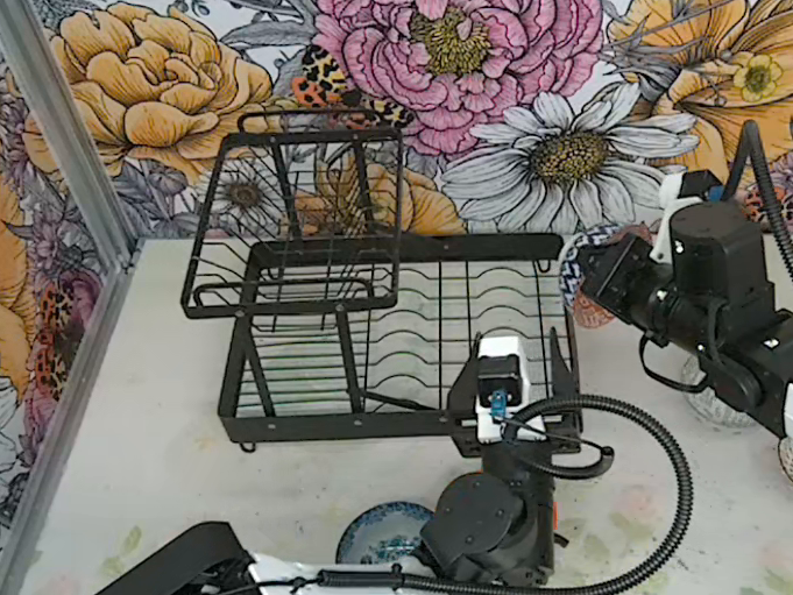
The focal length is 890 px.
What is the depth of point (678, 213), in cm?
67.2
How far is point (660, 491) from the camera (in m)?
0.990
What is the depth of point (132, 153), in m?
1.161
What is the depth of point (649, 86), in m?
1.087
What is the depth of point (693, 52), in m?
1.056
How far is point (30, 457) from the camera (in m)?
1.054
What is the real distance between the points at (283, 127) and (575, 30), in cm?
39.0
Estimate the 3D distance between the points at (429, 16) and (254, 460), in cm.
54.7
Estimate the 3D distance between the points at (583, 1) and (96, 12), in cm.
55.4
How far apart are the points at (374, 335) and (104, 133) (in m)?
0.435
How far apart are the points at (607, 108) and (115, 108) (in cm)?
61.5
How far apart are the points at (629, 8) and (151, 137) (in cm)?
62.1
